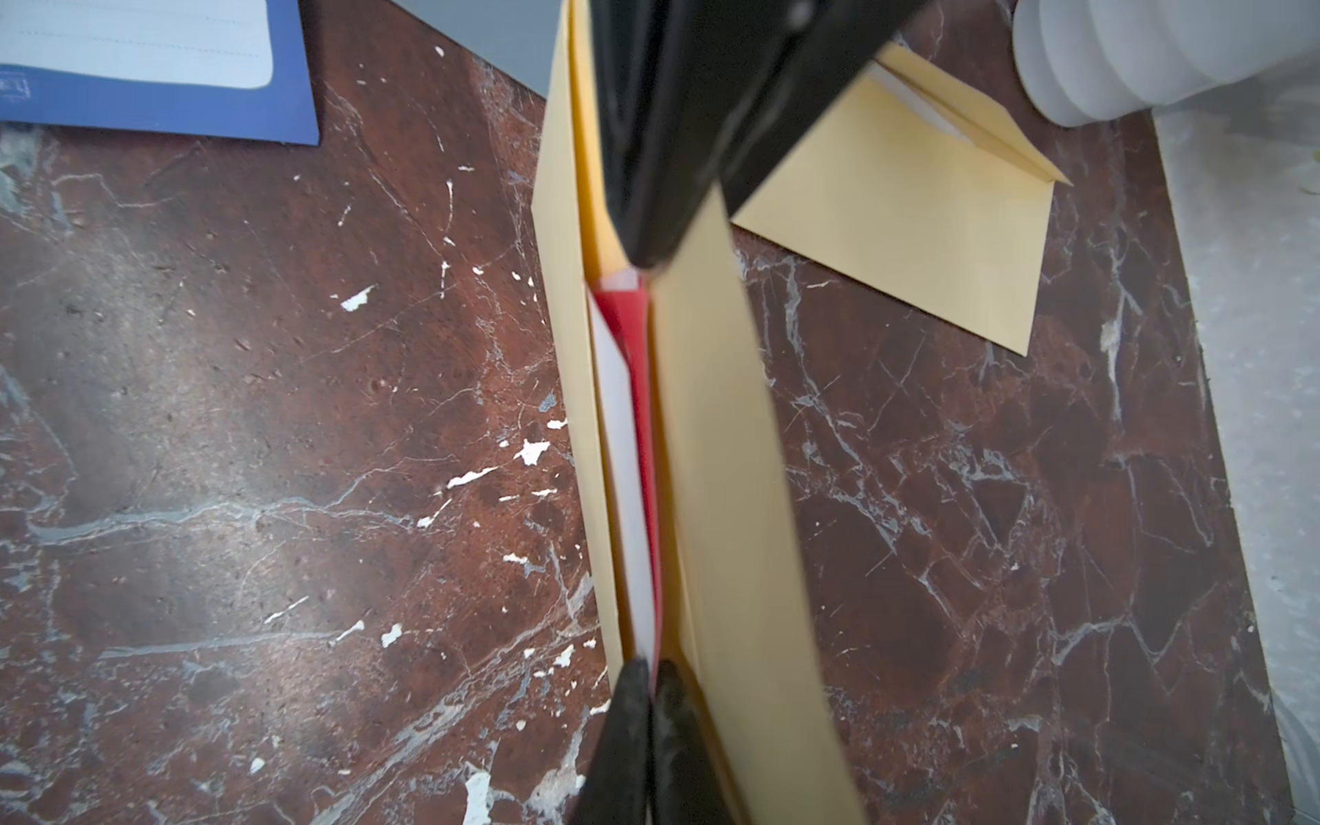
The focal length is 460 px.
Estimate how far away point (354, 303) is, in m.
0.172
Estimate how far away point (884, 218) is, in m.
0.250
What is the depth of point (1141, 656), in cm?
32.7
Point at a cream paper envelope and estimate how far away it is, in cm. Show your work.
Location: (918, 207)
Edge pixels: (878, 289), (970, 87)
Apparent size = sqrt((970 - 878)**2 + (289 - 87)**2) = 222 px
Real size ~ 11.9 cm
Depth = focal length * real size / apparent size = 460 * 11.9 / 222 = 24.7 cm
